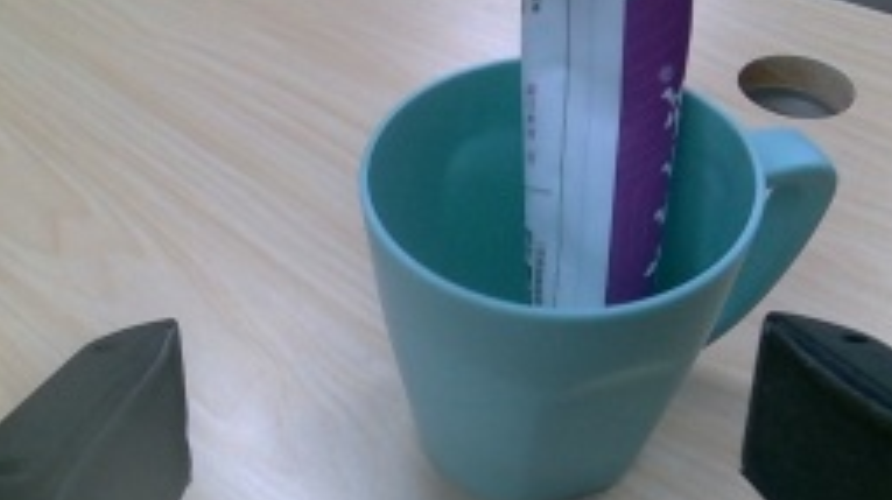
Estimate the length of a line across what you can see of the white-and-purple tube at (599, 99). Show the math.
Real span: about 3.5 cm
Opposite edges: (523, 95), (676, 104)
Span in the image = sqrt((676 - 523)^2 + (104 - 95)^2) = 153 px
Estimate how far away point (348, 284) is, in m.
0.284
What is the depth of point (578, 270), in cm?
19.0
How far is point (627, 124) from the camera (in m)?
0.171
